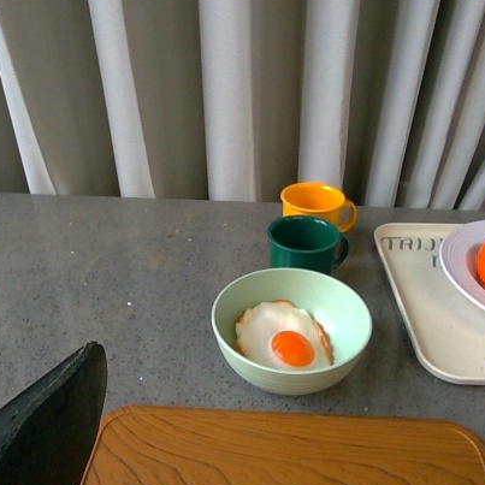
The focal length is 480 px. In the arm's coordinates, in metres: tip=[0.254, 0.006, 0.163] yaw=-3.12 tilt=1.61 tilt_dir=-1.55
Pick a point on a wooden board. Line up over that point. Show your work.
Wooden board: pixel (289, 481)
Going straight down, the gripper lands: below the picture
Gap right in the picture ≈ 0.024 m
Gap up in the picture ≈ 0.133 m
Picture right, in the arm's axes = (cos(yaw), sin(yaw)) = (cos(-3.12), sin(-3.12)) = (-1.000, -0.022)
Picture up, in the arm's axes = (-sin(yaw), cos(yaw)) = (0.022, -1.000)
Move = gap right × picture right + gap up × picture up = 0.024 × (-1.000, -0.022) + 0.133 × (0.022, -1.000) = (-0.021, -0.134) m
Goal = tip + move = (0.254, 0.006) + (-0.021, -0.134) = (0.233, -0.128) m
Length of the move = √((-0.021)² + (-0.134)²) = 0.136 m
Lined up to begin with (within 0.02 m)? 0.136 ≥ 0.02, so no
